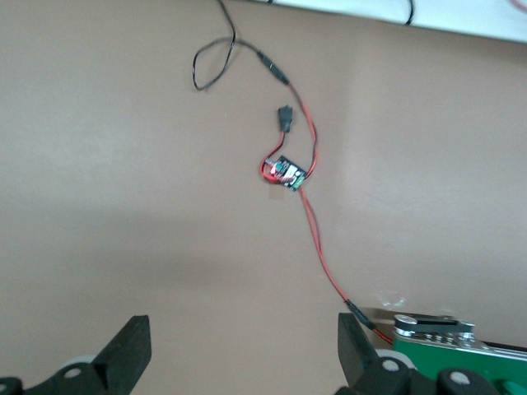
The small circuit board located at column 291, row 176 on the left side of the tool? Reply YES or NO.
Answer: NO
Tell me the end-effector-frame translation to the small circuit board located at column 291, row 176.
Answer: right 48 mm; up 71 mm; forward 323 mm
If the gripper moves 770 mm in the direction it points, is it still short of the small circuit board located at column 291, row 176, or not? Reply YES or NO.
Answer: NO
